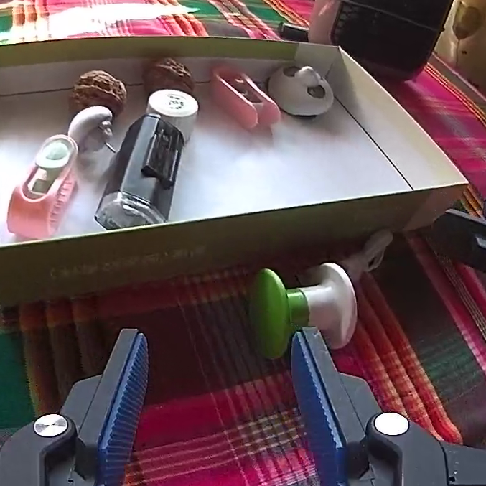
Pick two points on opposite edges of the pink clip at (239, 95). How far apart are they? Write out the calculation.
Real span ~ 4.9 cm
Edges: (213, 70), (270, 125)
Apparent span = sqrt((270 - 213)**2 + (125 - 70)**2) = 79 px
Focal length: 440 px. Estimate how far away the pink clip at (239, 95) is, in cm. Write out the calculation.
Distance from the camera = focal length * real span / apparent span = 440 * 4.9 / 79 = 27.3 cm
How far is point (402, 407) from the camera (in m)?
0.161
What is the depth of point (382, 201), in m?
0.193
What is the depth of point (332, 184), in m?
0.243
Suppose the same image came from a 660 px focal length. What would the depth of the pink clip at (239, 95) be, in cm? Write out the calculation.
Distance from the camera = focal length * real span / apparent span = 660 * 4.9 / 79 = 40.9 cm
